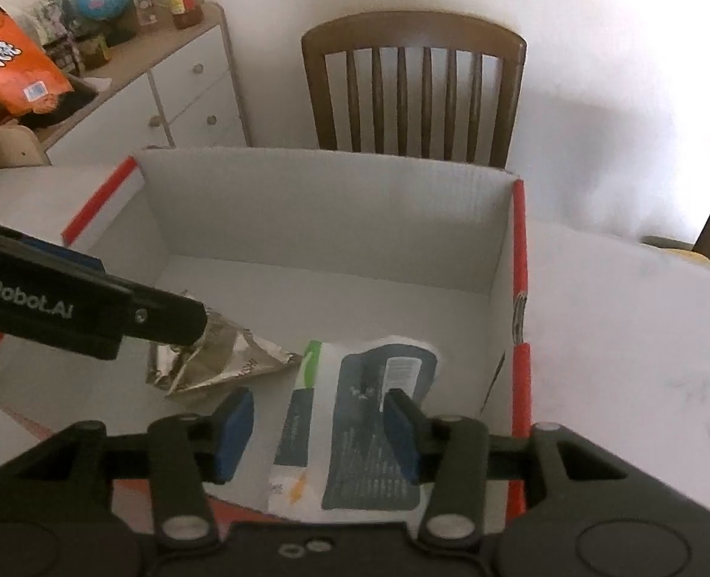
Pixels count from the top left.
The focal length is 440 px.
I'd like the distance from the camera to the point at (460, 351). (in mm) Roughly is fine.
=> 302 millimetres
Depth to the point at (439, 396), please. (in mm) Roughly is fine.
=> 281 millimetres
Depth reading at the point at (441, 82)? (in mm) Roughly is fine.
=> 893 millimetres
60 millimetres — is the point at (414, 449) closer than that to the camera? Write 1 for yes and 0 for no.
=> 0
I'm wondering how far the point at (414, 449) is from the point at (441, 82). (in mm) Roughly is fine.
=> 948 millimetres
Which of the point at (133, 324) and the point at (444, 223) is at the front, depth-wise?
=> the point at (133, 324)
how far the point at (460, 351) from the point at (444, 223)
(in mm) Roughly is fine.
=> 87 millimetres
